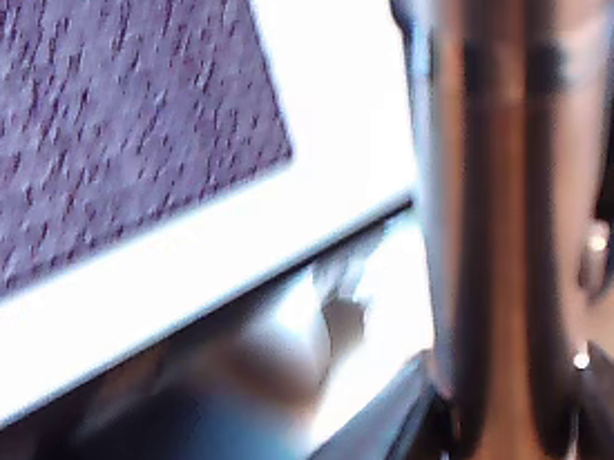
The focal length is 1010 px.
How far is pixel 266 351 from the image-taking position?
613 mm

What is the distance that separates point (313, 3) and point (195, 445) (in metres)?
0.235

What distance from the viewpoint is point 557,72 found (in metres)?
0.072

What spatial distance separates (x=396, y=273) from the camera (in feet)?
2.178

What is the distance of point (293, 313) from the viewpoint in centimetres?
64.4

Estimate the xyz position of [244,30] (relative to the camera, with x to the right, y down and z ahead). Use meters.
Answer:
(-0.029, -0.092, 0.470)

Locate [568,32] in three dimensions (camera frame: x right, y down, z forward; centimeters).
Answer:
(1.9, -1.4, 7.0)

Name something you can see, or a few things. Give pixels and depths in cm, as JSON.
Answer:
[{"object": "metallic laser pointer", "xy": [512, 59], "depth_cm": 7.1}]

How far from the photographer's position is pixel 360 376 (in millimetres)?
574

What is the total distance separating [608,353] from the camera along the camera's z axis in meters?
0.544

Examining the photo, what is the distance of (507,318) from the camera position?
9.5 centimetres

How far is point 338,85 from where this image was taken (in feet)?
1.684
